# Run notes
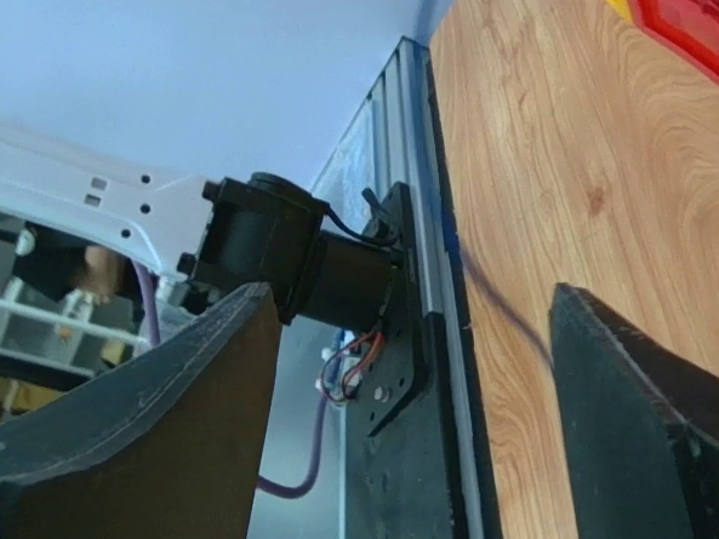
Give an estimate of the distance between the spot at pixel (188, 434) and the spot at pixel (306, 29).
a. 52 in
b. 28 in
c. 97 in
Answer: b
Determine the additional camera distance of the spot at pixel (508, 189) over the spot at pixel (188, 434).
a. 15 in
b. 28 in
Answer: a
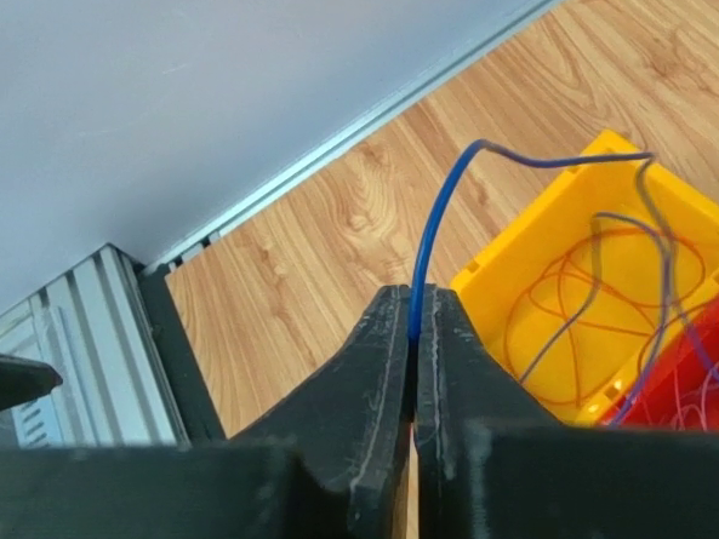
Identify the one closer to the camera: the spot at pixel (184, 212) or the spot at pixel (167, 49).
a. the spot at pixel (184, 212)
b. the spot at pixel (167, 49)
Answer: b
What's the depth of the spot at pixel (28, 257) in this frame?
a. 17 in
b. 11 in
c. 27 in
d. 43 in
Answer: c
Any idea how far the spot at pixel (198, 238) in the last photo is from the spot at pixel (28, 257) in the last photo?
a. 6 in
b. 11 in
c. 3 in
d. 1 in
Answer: a
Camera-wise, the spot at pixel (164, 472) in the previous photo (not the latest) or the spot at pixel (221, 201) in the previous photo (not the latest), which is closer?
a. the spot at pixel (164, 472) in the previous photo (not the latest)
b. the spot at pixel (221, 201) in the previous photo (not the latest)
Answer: a
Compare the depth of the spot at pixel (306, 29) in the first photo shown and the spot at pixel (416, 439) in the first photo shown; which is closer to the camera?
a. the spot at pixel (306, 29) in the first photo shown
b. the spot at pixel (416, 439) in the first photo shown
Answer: b
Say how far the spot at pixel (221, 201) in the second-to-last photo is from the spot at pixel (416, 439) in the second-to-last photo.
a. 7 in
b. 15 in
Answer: a
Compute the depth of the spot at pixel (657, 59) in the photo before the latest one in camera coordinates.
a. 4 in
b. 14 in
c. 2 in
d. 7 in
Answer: b
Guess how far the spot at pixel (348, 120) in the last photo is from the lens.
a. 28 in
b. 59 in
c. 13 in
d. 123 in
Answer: a
